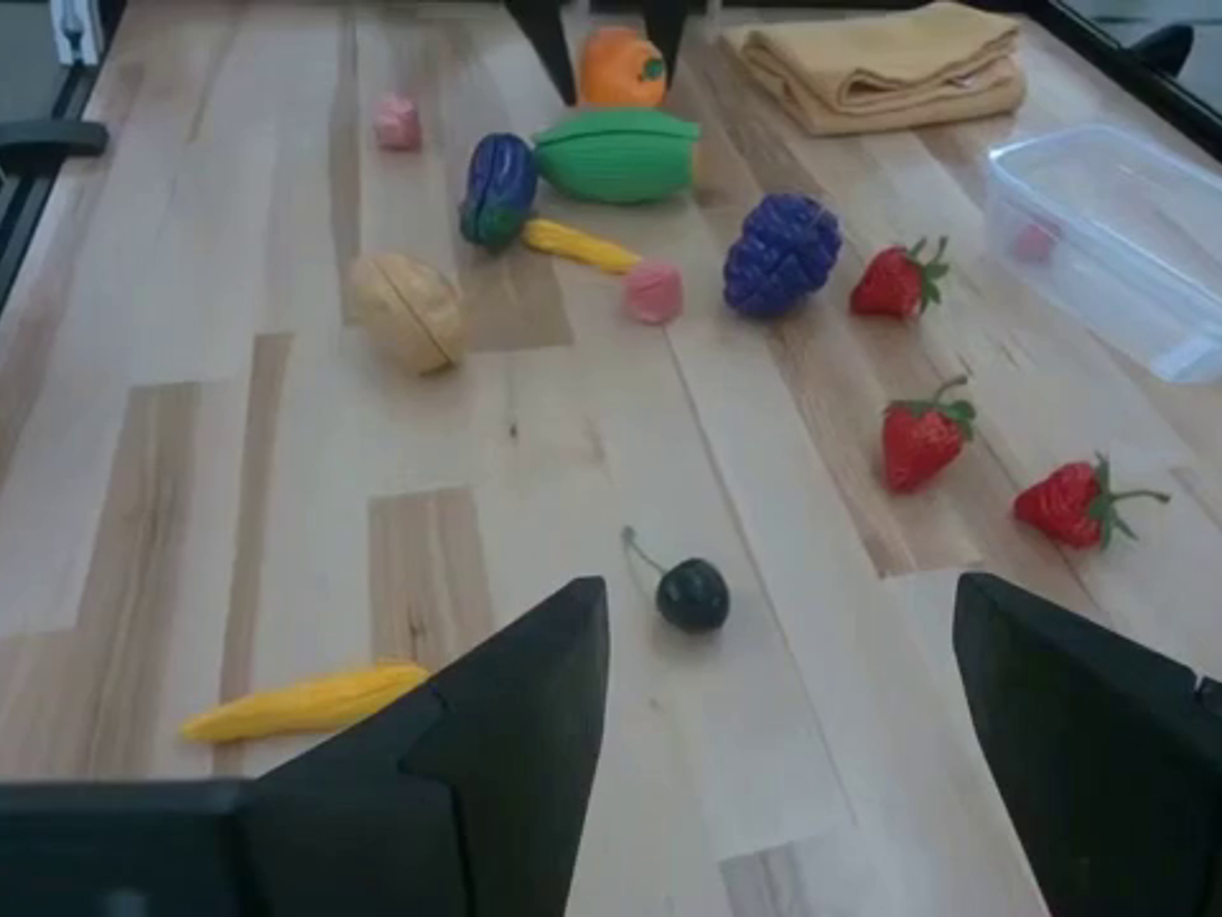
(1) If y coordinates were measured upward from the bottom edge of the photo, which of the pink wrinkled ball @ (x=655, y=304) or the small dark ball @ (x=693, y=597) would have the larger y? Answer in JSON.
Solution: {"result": "the pink wrinkled ball"}
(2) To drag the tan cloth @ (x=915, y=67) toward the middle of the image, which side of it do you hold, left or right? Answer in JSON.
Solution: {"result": "left"}
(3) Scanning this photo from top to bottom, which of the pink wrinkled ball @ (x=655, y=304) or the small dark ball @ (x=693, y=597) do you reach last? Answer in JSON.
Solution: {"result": "the small dark ball"}
